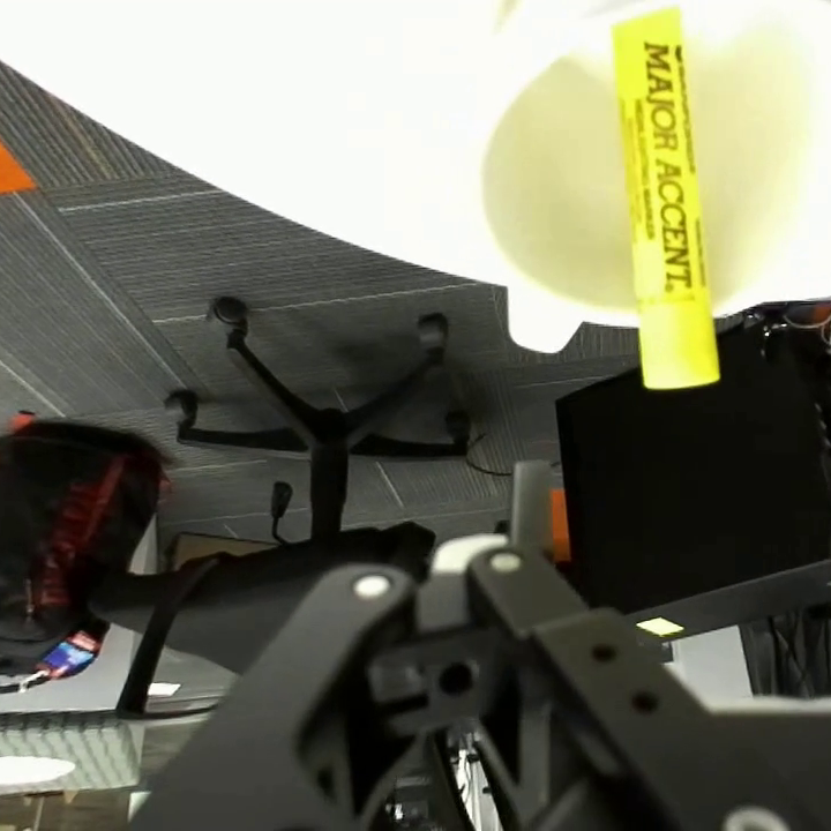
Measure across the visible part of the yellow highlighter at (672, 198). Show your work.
Actual span ≈ 1.5 cm
Endpoints: (629, 203), (699, 196)
Span in pixels = √((699 − 629)² + (203 − 196)²) = 70 px
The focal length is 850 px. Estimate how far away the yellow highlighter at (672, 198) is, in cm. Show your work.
Depth = focal length × actual span ÷ span in pixels = 850 × 1.5 ÷ 70 = 18.2 cm
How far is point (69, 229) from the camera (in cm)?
133.3
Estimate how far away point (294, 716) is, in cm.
9.1
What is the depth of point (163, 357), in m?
1.647
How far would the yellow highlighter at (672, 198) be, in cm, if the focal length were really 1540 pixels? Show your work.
Depth = focal length × actual span ÷ span in pixels = 1540 × 1.5 ÷ 70 = 33.0 cm
